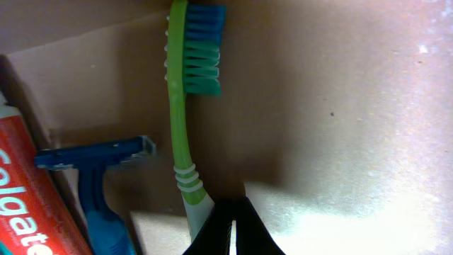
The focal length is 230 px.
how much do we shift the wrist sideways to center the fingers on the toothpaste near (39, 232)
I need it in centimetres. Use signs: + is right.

-6.7

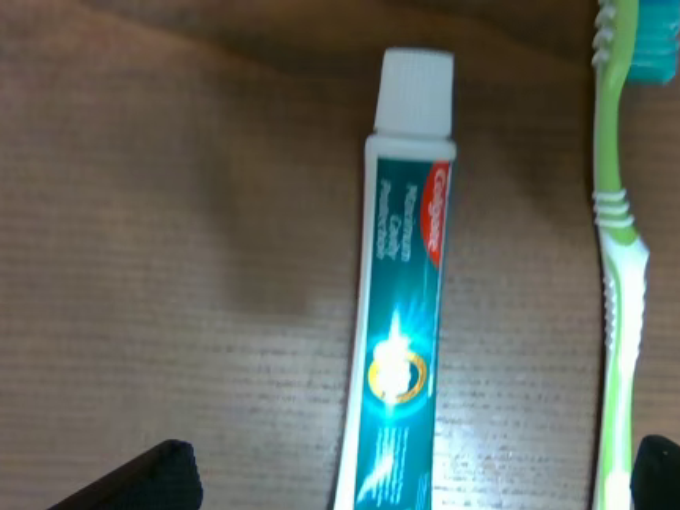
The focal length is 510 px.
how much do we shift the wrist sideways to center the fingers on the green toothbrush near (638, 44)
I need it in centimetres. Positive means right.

5.6

